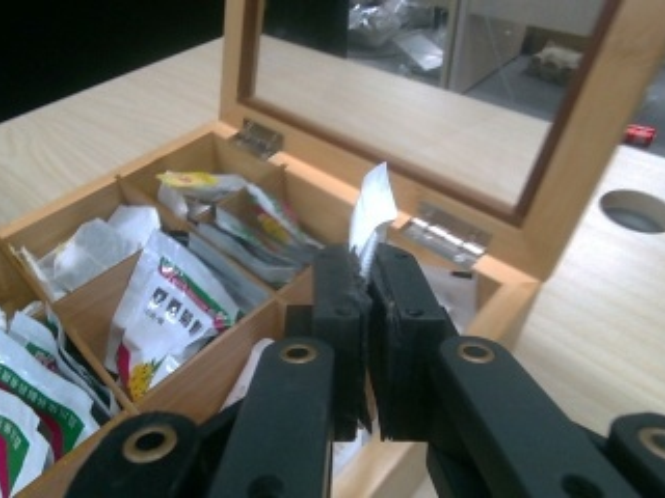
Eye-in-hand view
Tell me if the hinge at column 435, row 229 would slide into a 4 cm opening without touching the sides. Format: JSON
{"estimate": true}
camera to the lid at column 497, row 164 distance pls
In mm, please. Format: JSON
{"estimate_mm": 202}
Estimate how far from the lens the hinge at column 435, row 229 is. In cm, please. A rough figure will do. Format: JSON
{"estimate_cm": 22}
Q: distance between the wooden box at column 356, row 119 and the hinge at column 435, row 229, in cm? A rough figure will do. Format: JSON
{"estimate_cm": 8}
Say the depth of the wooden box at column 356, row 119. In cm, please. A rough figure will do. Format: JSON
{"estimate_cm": 25}
